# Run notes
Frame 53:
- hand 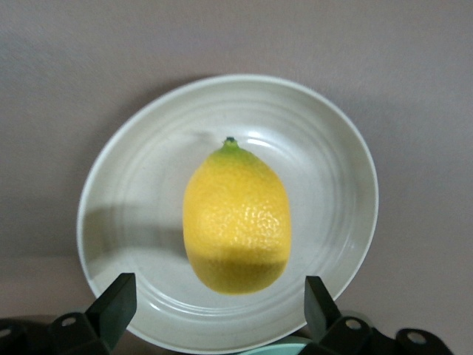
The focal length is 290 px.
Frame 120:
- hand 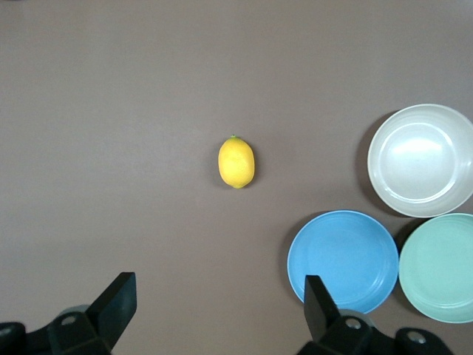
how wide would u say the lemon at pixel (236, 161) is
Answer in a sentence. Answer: Measured across, the lemon at pixel (236, 161) comes to 6.3 cm.
